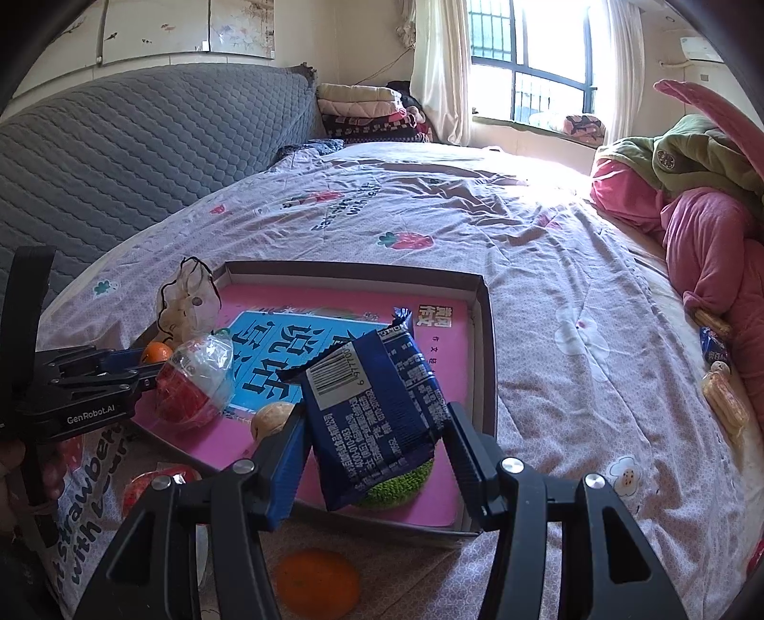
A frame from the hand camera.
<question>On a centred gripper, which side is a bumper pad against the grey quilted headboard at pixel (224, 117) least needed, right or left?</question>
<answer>right</answer>
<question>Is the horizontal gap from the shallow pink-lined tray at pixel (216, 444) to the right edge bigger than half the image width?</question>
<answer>yes</answer>
